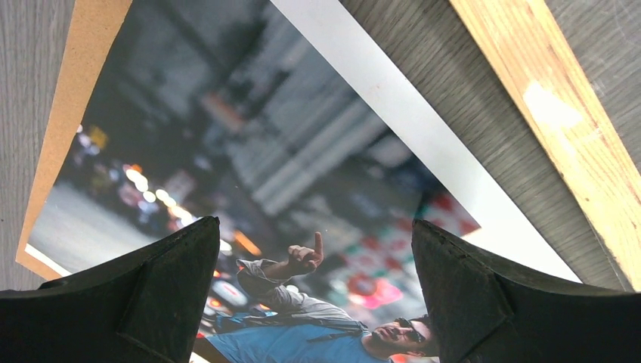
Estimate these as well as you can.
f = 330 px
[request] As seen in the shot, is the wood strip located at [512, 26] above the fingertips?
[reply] Yes.
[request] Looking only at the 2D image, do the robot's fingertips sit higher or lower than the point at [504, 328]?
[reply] In the 2D image, the robot's fingertips appear higher than the point at [504, 328].
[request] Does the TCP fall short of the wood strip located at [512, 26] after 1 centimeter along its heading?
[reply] yes
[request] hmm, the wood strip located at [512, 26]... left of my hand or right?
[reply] Pretty sure it's right.
